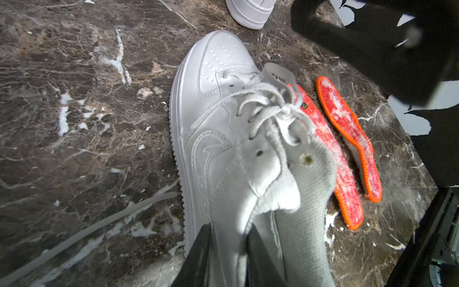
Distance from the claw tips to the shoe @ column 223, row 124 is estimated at 6.9 centimetres.
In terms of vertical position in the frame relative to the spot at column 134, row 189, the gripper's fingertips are further down.
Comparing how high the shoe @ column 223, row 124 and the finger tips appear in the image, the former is higher.
